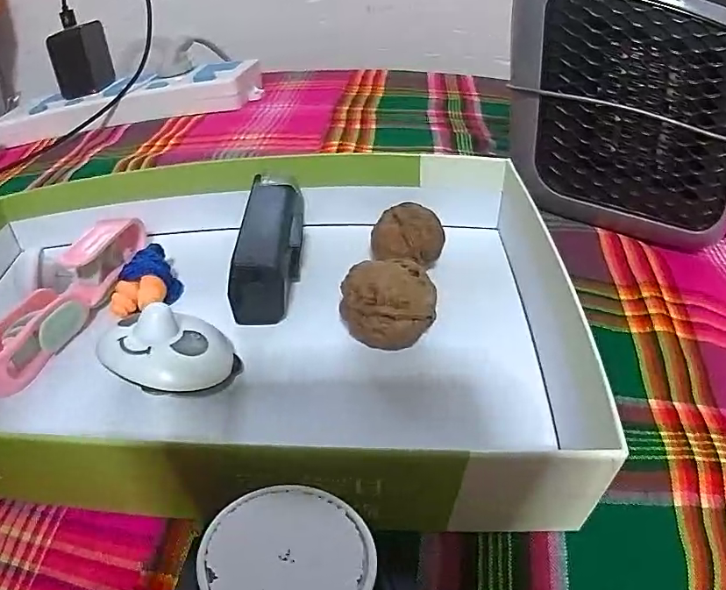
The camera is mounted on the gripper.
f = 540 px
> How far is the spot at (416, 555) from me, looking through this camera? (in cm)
12.0
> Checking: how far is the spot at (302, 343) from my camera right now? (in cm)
17.9
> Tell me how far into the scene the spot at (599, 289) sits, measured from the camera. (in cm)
20.8
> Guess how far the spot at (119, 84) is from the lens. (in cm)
42.6
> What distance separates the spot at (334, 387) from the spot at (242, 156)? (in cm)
19.9
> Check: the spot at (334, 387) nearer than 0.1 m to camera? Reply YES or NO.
NO
